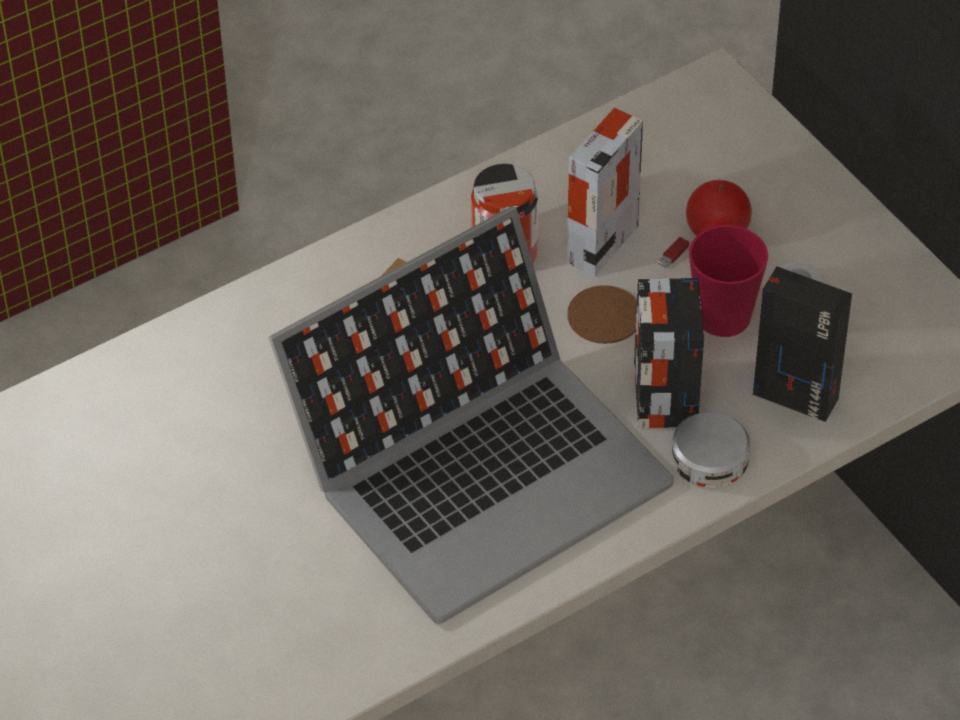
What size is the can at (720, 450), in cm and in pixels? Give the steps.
Real size ≈ 8.4 cm
Edge pixels: (672, 450), (749, 450)
Apparent size = 749 - 672 = 77 px
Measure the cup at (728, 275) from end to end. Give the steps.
Real size ≈ 12.7 cm
Edge pixels: (728, 225), (728, 336)
Apparent size = 336 - 225 = 111 px
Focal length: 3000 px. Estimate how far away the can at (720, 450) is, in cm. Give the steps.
Distance from the camera = focal length · real size / apparent size = 3000 · 8.4 / 77 = 327.3 cm
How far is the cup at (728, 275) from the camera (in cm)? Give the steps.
Distance from the camera = focal length · real size / apparent size = 3000 · 12.7 / 111 = 343.2 cm
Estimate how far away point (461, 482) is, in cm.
326.8
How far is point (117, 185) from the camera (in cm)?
432.6
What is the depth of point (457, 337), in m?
3.298
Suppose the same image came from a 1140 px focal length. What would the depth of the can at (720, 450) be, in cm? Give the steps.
Distance from the camera = focal length · real size / apparent size = 1140 · 8.4 / 77 = 124.4 cm
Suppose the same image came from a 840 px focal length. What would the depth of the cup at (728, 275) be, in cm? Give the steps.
Distance from the camera = focal length · real size / apparent size = 840 · 12.7 / 111 = 96.1 cm
